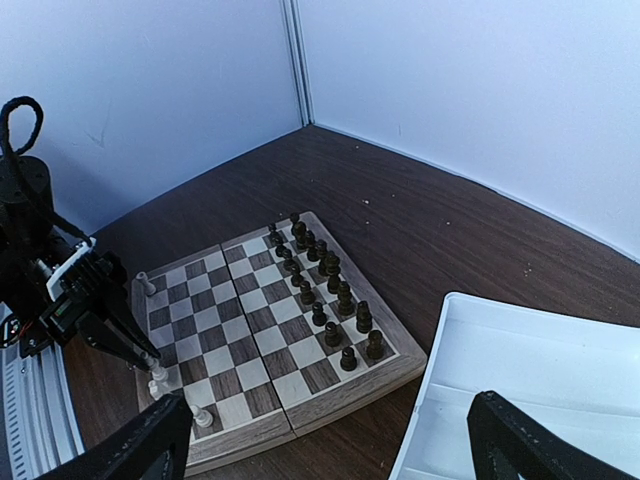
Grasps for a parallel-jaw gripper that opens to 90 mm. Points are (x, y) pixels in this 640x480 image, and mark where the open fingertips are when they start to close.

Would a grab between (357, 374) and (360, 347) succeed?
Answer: No

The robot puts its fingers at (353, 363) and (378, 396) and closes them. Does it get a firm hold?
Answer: No

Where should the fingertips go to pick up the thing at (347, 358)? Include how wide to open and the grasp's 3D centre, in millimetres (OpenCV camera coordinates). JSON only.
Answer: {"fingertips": [[338, 346], [361, 377]], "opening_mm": 40, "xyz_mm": [23, 116, 303]}

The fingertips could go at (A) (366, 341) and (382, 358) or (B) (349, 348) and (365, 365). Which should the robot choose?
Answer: A

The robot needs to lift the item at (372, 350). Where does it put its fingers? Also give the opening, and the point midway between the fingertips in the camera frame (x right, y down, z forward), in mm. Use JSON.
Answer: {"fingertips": [[355, 353], [394, 345]], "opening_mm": 38, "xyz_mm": [48, 106, 308]}

